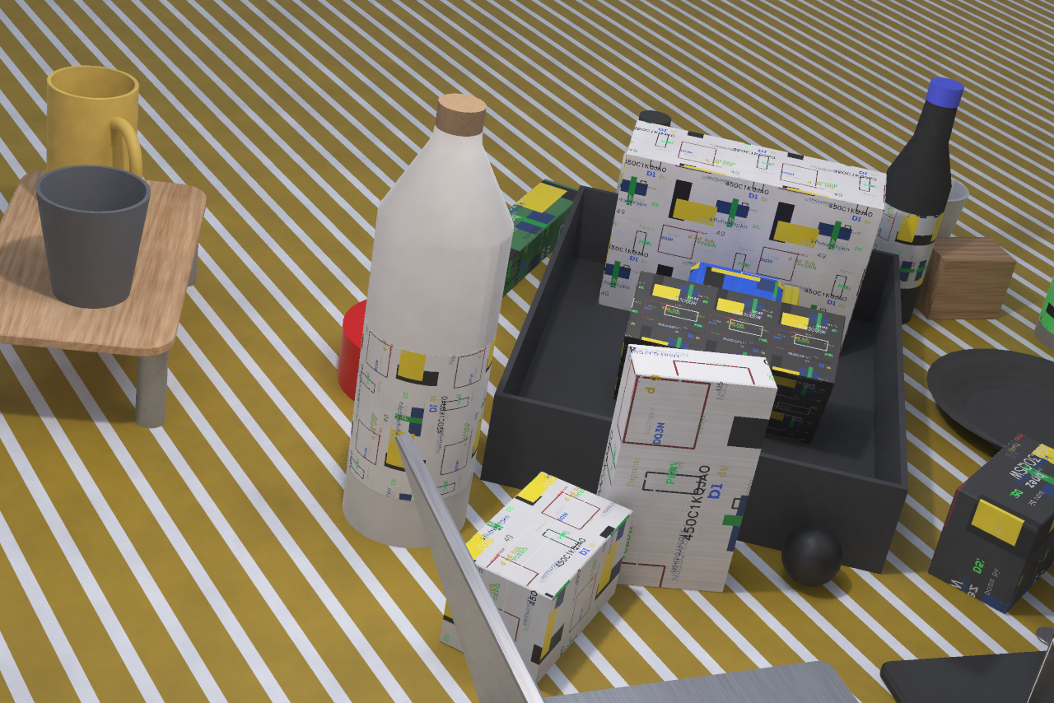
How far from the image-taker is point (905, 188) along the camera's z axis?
4.798ft

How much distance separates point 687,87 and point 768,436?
0.80 m

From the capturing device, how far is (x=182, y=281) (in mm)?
1231

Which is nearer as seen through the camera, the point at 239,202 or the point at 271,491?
the point at 271,491

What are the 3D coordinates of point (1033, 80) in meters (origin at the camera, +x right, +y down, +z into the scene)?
(0.703, -0.377, 2.252)

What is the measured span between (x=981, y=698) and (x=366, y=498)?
0.43 metres

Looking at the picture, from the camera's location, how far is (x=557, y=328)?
4.645ft

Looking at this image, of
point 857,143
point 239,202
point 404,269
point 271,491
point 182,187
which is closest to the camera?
point 404,269

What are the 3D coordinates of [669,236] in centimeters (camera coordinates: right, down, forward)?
(12.3, -10.0, 141.0)

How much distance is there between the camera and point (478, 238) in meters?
1.01

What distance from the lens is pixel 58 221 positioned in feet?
3.71

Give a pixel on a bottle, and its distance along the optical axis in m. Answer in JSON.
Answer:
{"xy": [428, 328], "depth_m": 1.030}

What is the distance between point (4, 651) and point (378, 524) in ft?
0.85

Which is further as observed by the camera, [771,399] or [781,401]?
[781,401]

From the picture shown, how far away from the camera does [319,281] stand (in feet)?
4.68

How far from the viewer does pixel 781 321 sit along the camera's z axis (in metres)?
1.26

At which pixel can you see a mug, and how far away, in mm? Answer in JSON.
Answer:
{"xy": [92, 118], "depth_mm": 1241}

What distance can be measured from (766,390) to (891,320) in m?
0.39

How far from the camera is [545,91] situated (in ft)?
6.30
